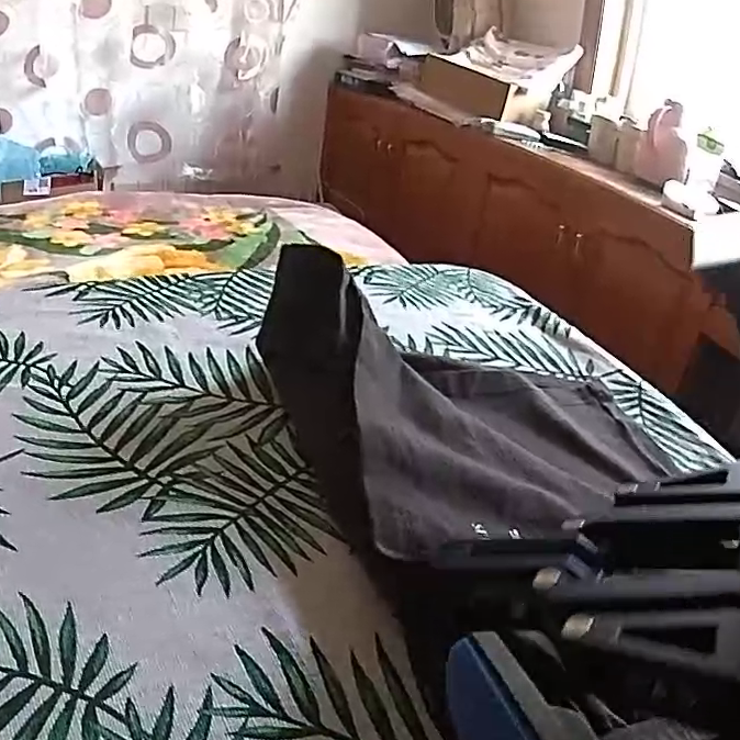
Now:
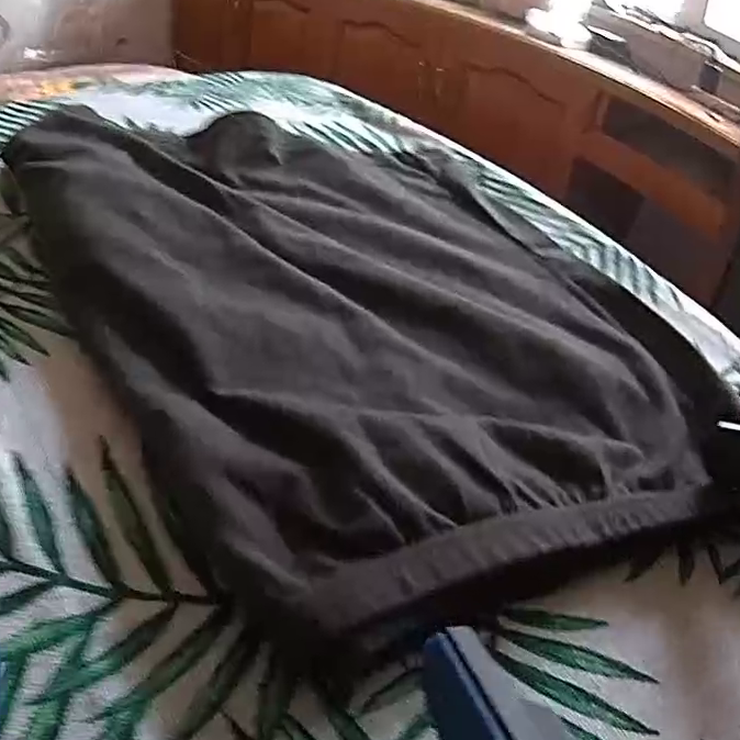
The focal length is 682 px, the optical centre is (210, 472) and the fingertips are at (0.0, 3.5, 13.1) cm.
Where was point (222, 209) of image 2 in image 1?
[459, 437]
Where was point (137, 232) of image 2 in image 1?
[399, 455]
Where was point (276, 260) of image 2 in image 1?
[505, 498]
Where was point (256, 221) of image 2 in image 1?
[485, 453]
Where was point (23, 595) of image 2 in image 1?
out of view
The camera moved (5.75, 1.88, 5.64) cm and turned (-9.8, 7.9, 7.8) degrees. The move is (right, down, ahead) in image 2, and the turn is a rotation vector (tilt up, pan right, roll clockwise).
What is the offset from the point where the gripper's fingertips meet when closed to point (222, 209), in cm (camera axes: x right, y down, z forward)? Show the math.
Same point in image 1: (459, 437)
Lens distortion: too large to triangulate
Depth by eye ~ 24.2 cm
Right of the camera ~ 0.5 cm
Down from the camera ~ -9.9 cm
Offset = (right, down, depth) - fingertips = (0.5, -9.9, 24.2) - (0.0, 3.5, 13.1) = (0.5, -13.4, 11.1) cm
Between the fingers? no
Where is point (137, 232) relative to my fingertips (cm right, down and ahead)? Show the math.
Same point in image 1: (399, 455)
Lens distortion: small
Without the rotation = (399, 455) rotated by (9.8, -7.9, -7.8) degrees = (292, 320)
Parallax in x = 292 - 137 = 155 px
Pixels from centre = 292 - 210 = 82 px
Depth = (focal length * move right - pixels from centre * move ahead) / parallax = (682 * 5.75 - 82 * 5.64) / 155 = (3921.5 - 462.48) / 155 = 3459.02 / 155 = 22.3 cm
Right of the camera ~ -2.5 cm
Down from the camera ~ -8.2 cm
Offset = (right, down, depth) - fingertips = (-2.5, -8.2, 22.3) - (0.0, 3.5, 13.1) = (-2.5, -11.7, 9.2) cm
Between the fingers? no
